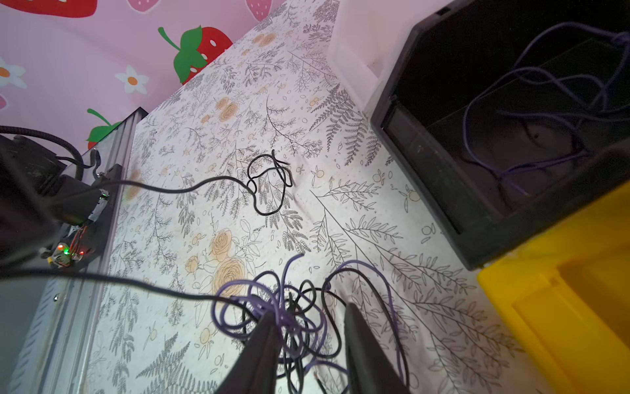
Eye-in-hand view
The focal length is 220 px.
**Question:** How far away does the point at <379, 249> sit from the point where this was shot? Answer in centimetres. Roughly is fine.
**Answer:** around 16cm

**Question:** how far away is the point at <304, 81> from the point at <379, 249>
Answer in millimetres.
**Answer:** around 245mm

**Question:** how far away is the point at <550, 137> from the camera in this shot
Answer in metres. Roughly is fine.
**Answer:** around 0.15m

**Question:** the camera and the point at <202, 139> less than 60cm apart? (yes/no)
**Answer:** yes

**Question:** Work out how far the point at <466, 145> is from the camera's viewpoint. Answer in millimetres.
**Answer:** around 161mm

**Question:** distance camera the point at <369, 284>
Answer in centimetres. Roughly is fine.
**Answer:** around 15cm

